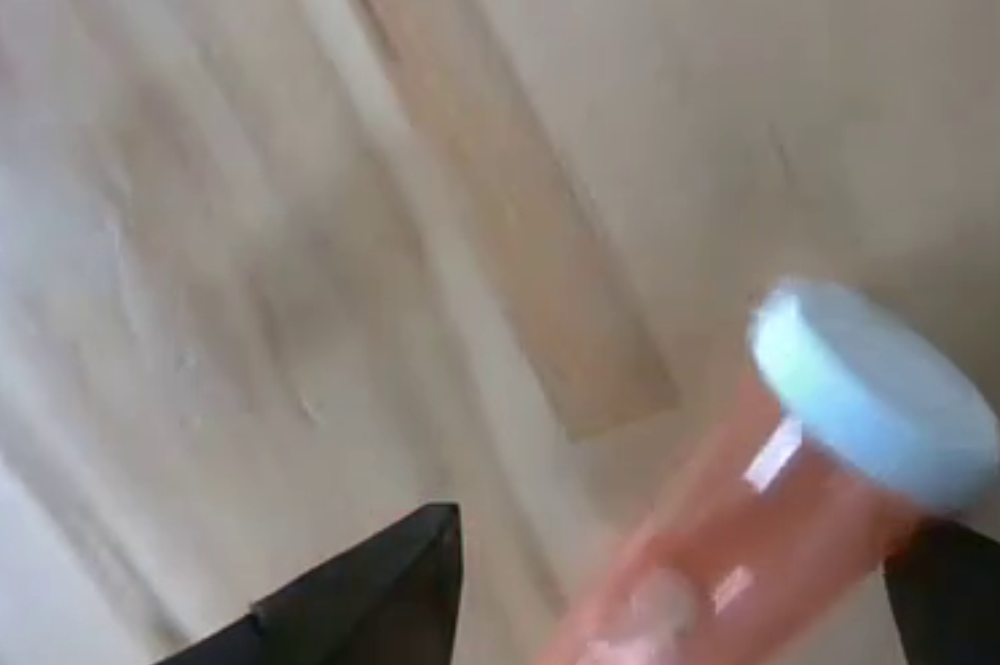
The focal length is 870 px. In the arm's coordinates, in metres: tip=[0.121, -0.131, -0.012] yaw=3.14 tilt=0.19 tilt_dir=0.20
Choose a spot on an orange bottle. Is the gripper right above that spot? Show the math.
Orange bottle: pixel (851, 449)
Where the gripper would land: (694, 549)
Error right in the image ≈ 0.017 m
Error up in the image ≈ 0.020 m
Image right, in the arm's axes = (cos(yaw), sin(yaw)) = (cos(3.14), sin(3.14)) = (-1.000, 0.002)
Image up, in the arm's axes = (-sin(yaw), cos(yaw)) = (-0.002, -1.000)
Move = error right * image right + error up * image up = 0.017 * (-1.000, 0.002) + 0.020 * (-0.002, -1.000) = (-0.017, -0.020) m
New position = tip + move = (0.121, -0.131) + (-0.017, -0.020) = (0.104, -0.151) m
Distance to move = sqrt((-0.017)^2 + (-0.020)^2) = 0.026 m
Lined up (within 0.02 m)? 0.026 >= 0.02, so no
